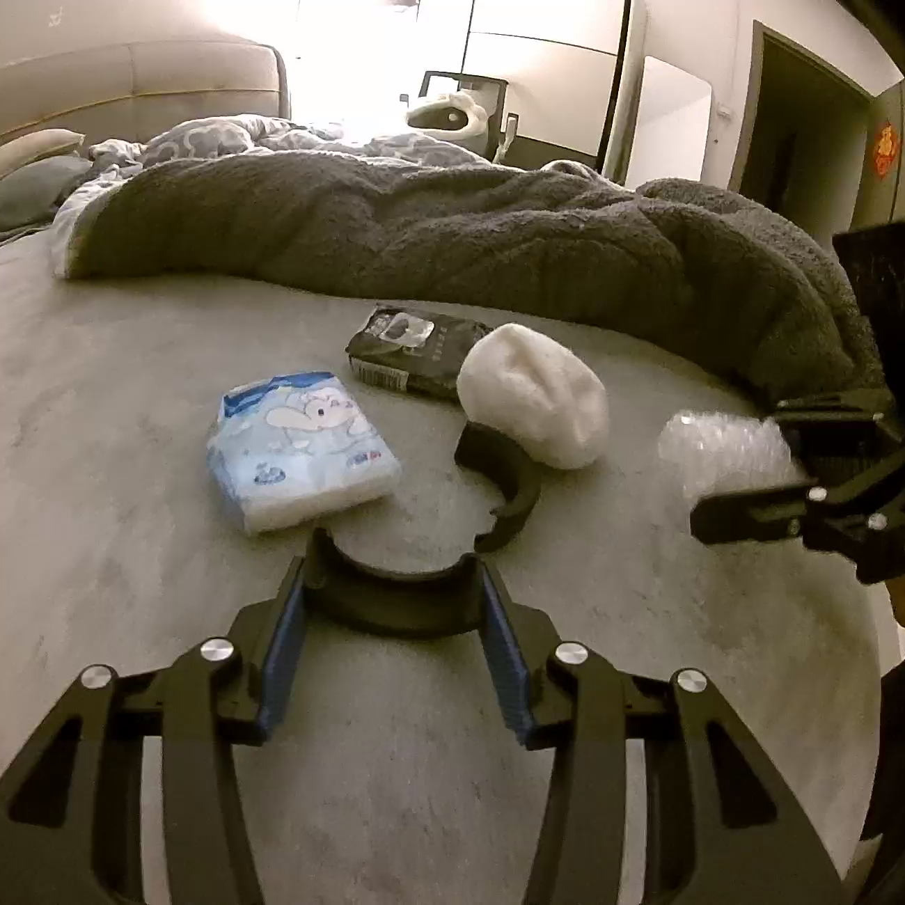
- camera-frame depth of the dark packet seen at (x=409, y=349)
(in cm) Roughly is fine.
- That's 20 cm.
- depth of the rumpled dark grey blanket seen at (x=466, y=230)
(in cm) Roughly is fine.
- That's 27 cm.
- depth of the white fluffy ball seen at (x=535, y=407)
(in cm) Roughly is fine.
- That's 15 cm.
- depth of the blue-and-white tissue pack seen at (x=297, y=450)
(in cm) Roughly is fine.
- That's 15 cm.
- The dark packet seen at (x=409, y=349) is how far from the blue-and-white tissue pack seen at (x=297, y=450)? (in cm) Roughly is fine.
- The distance is about 9 cm.
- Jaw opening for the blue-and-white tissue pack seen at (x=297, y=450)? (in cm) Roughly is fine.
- Just about 6 cm.
